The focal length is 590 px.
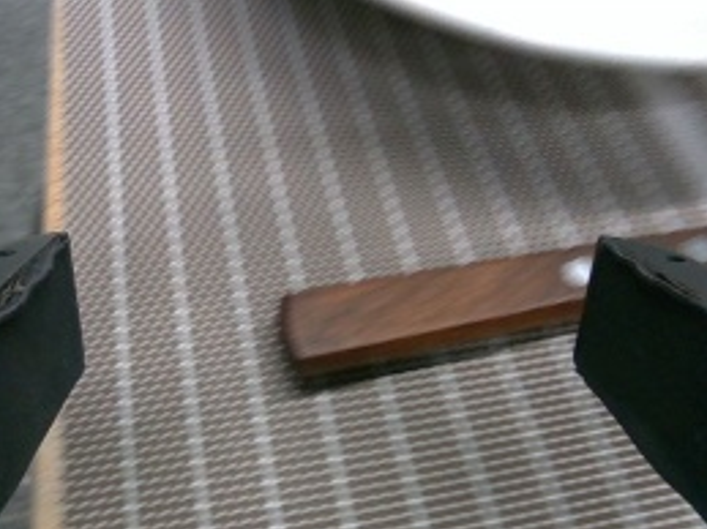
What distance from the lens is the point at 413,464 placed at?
0.112 m

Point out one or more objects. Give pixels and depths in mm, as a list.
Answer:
- handle (476,304): 121 mm

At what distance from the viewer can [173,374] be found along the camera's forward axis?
0.378 feet

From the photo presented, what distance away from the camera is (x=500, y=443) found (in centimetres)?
11.6

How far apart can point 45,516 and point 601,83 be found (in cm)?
16.8

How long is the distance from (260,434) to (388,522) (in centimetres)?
2.8

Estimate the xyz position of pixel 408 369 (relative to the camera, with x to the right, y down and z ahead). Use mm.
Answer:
(11, 21, 121)

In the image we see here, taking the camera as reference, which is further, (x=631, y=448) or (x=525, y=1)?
(x=525, y=1)

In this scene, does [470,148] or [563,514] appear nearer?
[563,514]

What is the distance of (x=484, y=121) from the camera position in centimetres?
15.7

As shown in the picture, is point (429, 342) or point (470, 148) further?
point (470, 148)

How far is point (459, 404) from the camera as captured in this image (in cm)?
11.9

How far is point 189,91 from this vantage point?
0.500 ft

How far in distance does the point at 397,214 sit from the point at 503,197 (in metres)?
0.026

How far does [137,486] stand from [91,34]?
0.403 ft

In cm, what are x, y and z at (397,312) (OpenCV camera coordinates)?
(0.8, 0.9, 11.8)

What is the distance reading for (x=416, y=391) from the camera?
119 mm

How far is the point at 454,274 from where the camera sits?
0.124 m
